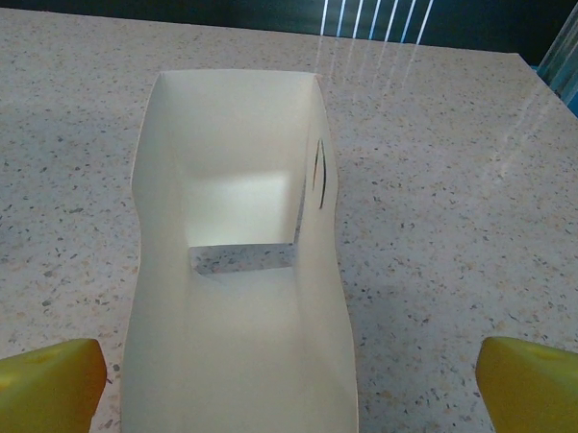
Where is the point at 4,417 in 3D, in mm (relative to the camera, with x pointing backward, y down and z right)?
(-62, 34, -48)

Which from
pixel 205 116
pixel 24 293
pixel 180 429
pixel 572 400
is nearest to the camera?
pixel 572 400

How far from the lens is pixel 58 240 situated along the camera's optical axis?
0.203m

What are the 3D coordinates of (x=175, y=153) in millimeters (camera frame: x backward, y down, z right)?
(-134, -23, -41)

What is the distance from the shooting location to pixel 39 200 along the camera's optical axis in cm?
22.1

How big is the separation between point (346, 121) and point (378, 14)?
181 millimetres

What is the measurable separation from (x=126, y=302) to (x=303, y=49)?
0.316 meters

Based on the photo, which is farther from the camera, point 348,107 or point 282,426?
point 348,107

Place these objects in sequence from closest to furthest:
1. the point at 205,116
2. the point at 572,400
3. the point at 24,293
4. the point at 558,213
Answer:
the point at 572,400, the point at 205,116, the point at 24,293, the point at 558,213

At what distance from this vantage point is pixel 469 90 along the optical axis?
1.203 feet

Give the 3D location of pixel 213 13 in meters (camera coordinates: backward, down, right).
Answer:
(-0.406, -0.220, -0.081)

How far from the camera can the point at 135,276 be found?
0.630 ft

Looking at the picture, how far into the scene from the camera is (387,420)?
0.157 metres

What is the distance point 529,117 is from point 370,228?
0.736ft

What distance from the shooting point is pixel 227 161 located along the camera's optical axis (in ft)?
0.469

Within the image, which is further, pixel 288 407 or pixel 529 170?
pixel 529 170

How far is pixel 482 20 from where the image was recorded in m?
0.414

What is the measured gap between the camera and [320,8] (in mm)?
403

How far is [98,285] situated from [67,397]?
11.8 centimetres

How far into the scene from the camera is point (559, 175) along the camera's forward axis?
287mm

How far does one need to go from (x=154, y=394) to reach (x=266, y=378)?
2.65 inches

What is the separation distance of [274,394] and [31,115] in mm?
266

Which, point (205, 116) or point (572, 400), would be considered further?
point (205, 116)
